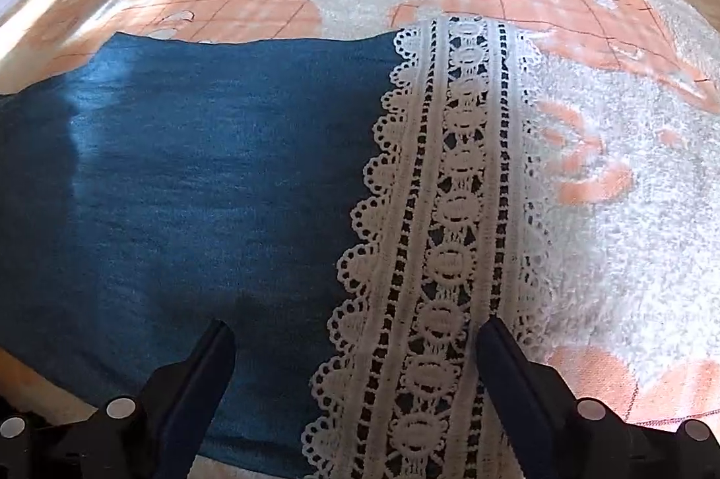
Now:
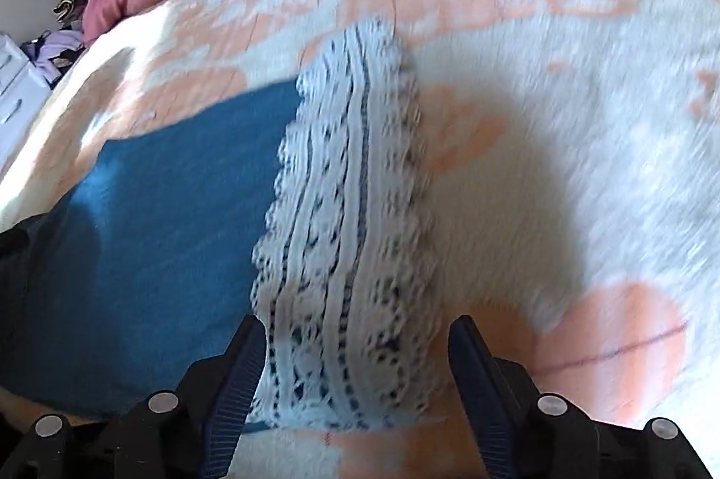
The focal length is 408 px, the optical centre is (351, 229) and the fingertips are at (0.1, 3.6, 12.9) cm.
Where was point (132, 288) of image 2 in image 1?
[124, 230]
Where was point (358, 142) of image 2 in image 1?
[494, 136]
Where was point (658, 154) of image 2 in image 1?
out of view
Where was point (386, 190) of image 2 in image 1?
[527, 200]
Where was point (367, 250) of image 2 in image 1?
[510, 267]
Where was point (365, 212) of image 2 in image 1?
[506, 218]
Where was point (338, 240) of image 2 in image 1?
[475, 243]
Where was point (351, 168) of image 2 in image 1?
[487, 162]
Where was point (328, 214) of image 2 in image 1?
[460, 206]
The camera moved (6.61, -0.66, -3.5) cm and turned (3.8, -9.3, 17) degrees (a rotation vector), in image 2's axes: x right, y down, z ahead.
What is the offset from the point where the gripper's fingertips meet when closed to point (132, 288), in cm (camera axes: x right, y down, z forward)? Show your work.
Match in image 1: (124, 230)
Lens distortion: too large to triangulate
Depth by eye ≈ 20.9 cm
Right of the camera ≈ -12.6 cm
Down from the camera ≈ 3.4 cm
Offset = (right, down, depth) - fingertips = (-12.6, 3.4, 20.9) - (0.1, 3.6, 12.9) = (-12.7, -0.2, 8.0) cm
Would the fingertips close on that exact spot? no
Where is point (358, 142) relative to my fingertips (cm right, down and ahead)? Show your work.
Match in image 1: (494, 136)
Lens distortion: small
With the camera's turn undone = (494, 136) rotated by (-3.8, 9.3, -17) degrees = (537, 109)
Shift in x = 537 - 358 = 179 px
Pixels from centre = 537 - 351 = 186 px
Depth = (focal length × move right - pixels from centre × move ahead) / shift = (408 × 6.61 - 186 × (-3.5)) / 179 = (2696.88 - (-651)) / 179 = 3347.88 / 179 = 18.7 cm
Right of the camera = (x - centre x) × depth / focal length = (358 - 351) × 18.7 / 408 = 0.3 cm
Down from the camera = (y - centre y) × depth / focal length = (142 - 229) × 18.7 / 408 = -4.0 cm
Offset = (right, down, depth) - fingertips = (0.3, -4.0, 18.7) - (0.1, 3.6, 12.9) = (0.2, -7.6, 5.8) cm
Would the fingertips close on that exact spot? no
